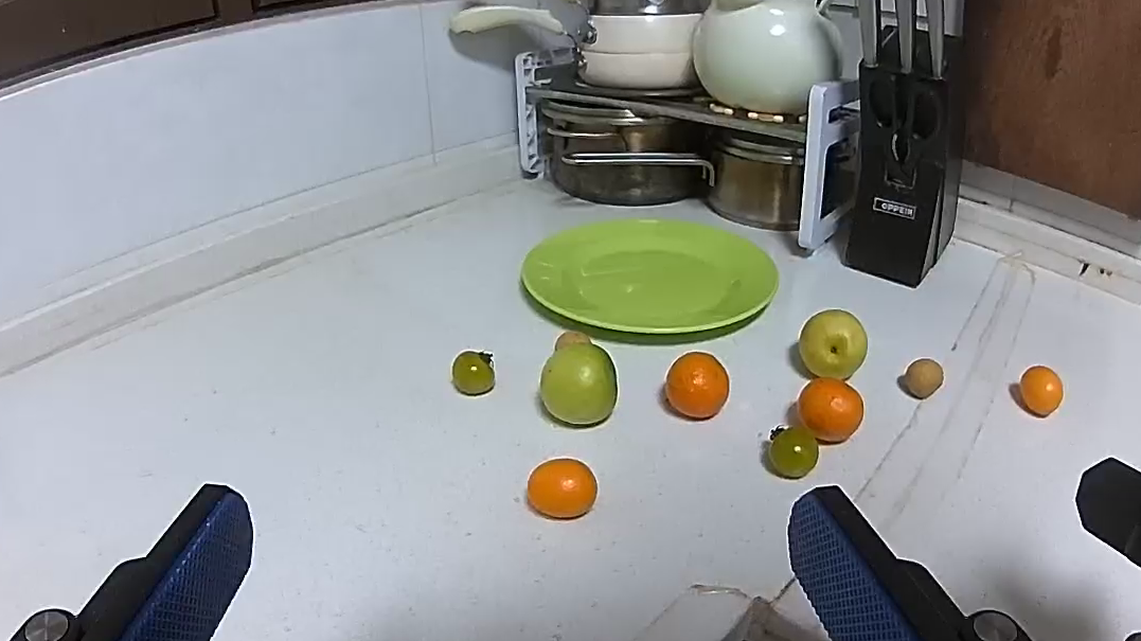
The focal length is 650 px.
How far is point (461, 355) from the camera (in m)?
0.439
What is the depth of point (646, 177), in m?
0.729
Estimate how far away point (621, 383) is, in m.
0.440
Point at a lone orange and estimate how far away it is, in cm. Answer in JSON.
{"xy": [563, 487], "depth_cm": 32.4}
